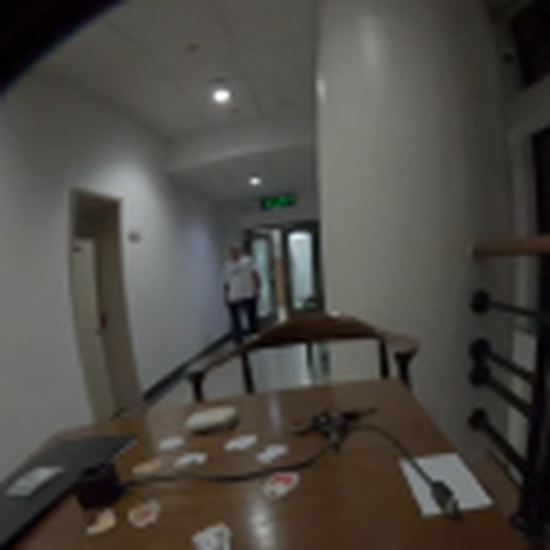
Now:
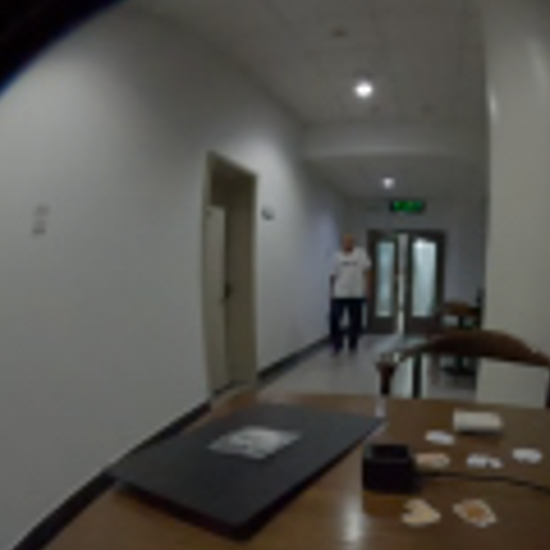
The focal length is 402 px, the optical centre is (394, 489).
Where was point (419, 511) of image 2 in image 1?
[103, 520]
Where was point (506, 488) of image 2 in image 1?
[189, 484]
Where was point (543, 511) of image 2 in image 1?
[207, 501]
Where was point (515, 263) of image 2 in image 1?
[345, 241]
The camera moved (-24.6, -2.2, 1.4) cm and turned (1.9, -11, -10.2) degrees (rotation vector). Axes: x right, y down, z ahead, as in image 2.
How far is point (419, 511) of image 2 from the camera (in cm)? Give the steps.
Match in image 1: (103, 520)
Lens distortion: too large to triangulate
Depth ≈ 35.3 cm
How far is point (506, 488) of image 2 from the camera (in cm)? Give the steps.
Match in image 1: (189, 484)
Lens distortion: too large to triangulate
Depth ≈ 39.7 cm
